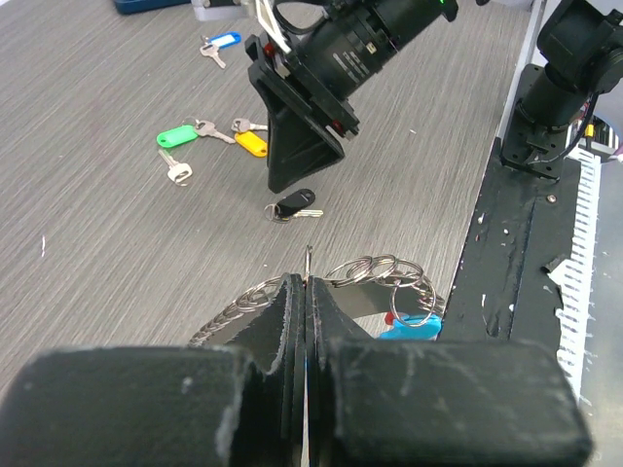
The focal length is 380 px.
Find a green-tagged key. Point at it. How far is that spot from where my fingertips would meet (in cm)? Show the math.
Where the fingertips would meet: at (303, 282), depth ≈ 14.9 cm
Green-tagged key: at (185, 133), depth ≈ 43.5 cm
Forward = object depth − fingertip depth = 43.5 − 14.9 = 28.6 cm
Right of the fingertips ≈ -14.2 cm
Down from the fingertips ≈ -13.4 cm
Distance = √(forward² + right² + down²) = √(28.6² + (-14.2)² + (-13.4)²) = 34.6 cm
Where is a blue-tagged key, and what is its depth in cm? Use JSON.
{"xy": [228, 39], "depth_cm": 52.6}
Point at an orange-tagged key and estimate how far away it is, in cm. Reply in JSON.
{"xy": [247, 140], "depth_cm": 43.8}
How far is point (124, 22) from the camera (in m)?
0.533
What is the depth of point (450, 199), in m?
0.420
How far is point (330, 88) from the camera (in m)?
0.280
